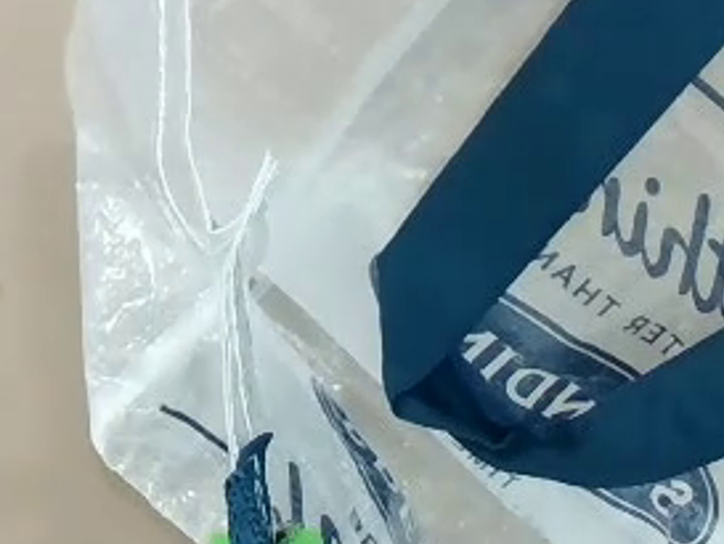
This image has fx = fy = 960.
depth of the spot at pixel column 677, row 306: 241 millimetres
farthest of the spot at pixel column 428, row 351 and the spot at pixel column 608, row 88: The spot at pixel column 428, row 351
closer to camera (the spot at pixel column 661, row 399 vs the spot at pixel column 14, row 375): The spot at pixel column 661, row 399
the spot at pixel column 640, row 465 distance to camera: 261 millimetres
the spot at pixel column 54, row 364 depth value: 360 millimetres
